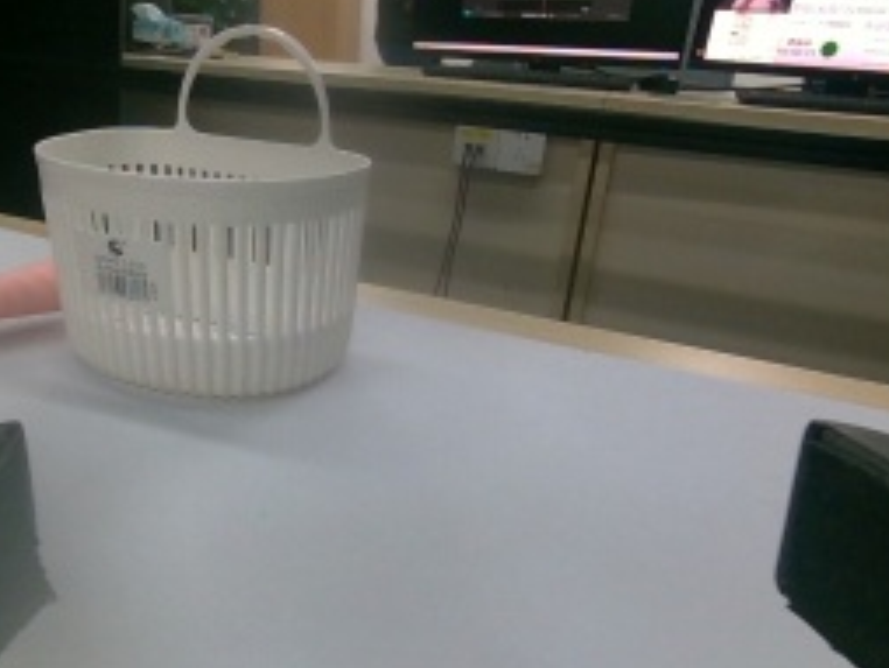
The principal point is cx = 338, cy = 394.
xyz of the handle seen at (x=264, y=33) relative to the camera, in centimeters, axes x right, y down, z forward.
(-3.7, -18.0, 37.9)
